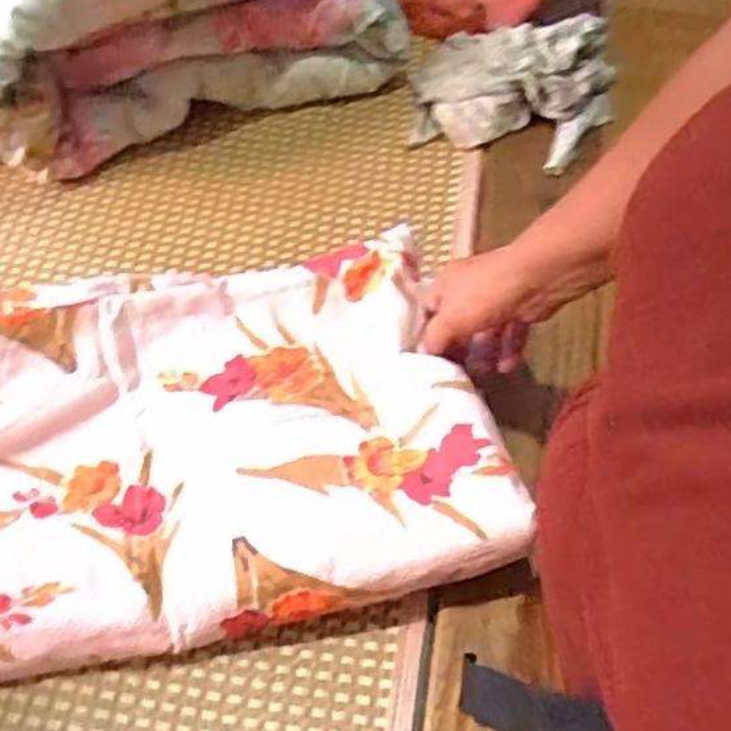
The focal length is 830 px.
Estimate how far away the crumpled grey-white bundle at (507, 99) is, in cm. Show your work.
Opposite edges: (409, 78), (614, 78)
Physical size ≈ 20.5 cm
Apparent size = 614 - 409 = 205 px
Distance = focal length * physical size / apparent size = 830 * 20.5 / 205 = 83.0 cm
